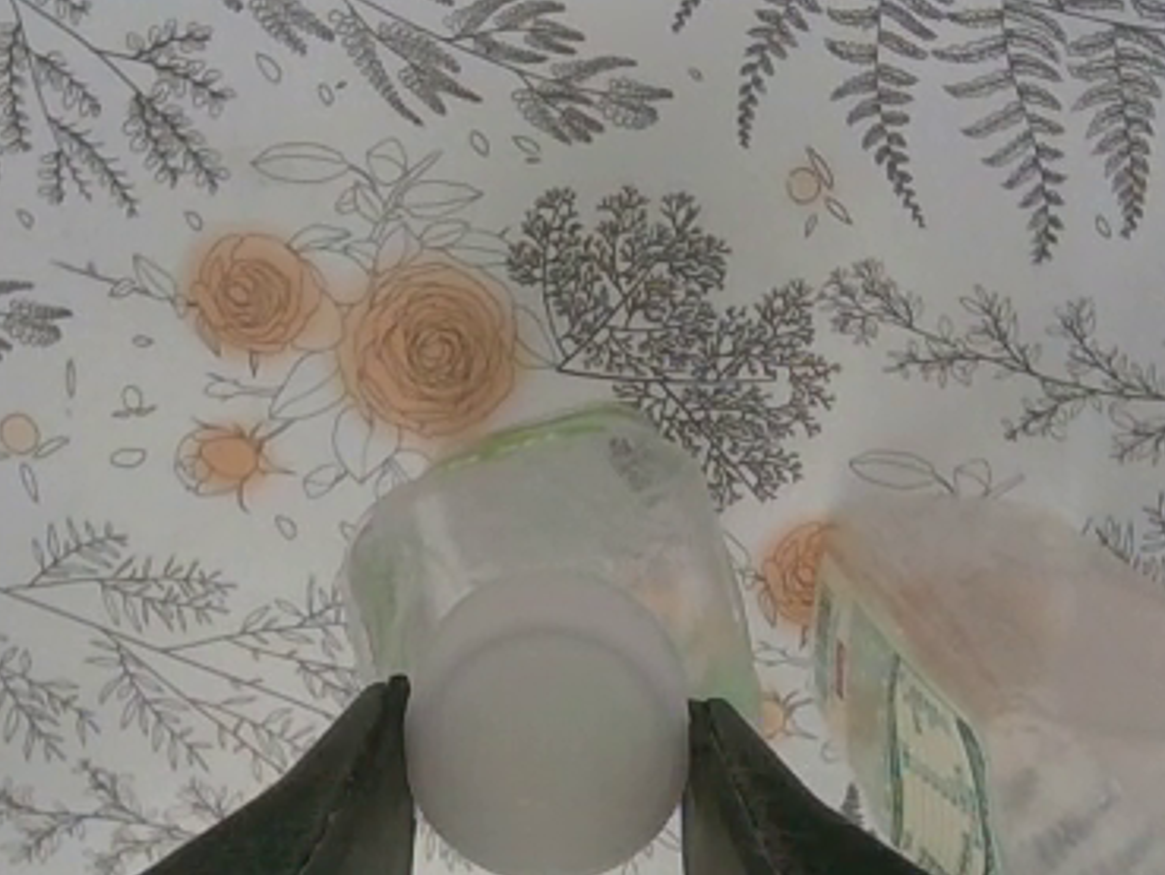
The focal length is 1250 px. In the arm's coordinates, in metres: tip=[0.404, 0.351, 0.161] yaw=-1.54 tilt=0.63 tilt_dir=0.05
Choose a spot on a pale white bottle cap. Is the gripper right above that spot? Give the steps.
Pale white bottle cap: at (550, 687)
Going straight down, the gripper lands at: (553, 713)
Gap right in the picture ≈ 0.000 m
Gap up in the picture ≈ 0.007 m
Picture right, in the arm's axes = (cos(yaw), sin(yaw)) = (cos(-1.54), sin(-1.54)) = (0.031, -1.000)
Picture up, in the arm's axes = (-sin(yaw), cos(yaw)) = (1.000, 0.031)
Move = gap right × picture right + gap up × picture up = 0.000 × (0.031, -1.000) + 0.007 × (1.000, 0.031) = (0.007, 0.000) m
New position = tip + move = (0.404, 0.351) + (0.007, 0.000) = (0.411, 0.351) m
Length of the move = √(0.007² + 0.000²) = 0.007 m
Lined up (within 0.02 m)? 0.007 < 0.02, so yes
